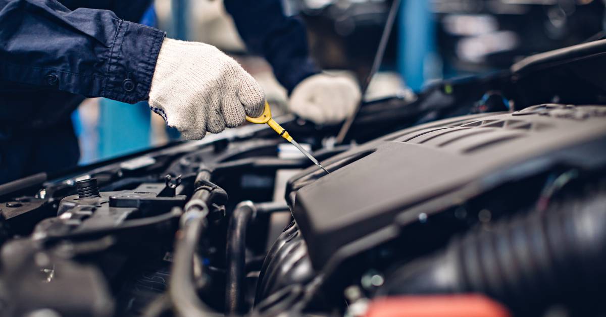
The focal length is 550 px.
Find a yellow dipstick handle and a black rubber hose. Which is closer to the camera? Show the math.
Yellow dipstick handle: at (269, 122), depth ≈ 71.5 cm
Black rubber hose: at (237, 257), depth ≈ 55.6 cm
Comparison: 55.6 < 71.5
Closer: black rubber hose
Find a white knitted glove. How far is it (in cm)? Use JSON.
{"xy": [202, 89], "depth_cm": 62.2}
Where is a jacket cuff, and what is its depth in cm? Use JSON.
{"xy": [132, 62], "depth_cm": 62.4}
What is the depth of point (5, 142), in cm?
76.1
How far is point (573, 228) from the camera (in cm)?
38.7
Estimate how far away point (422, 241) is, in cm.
43.2
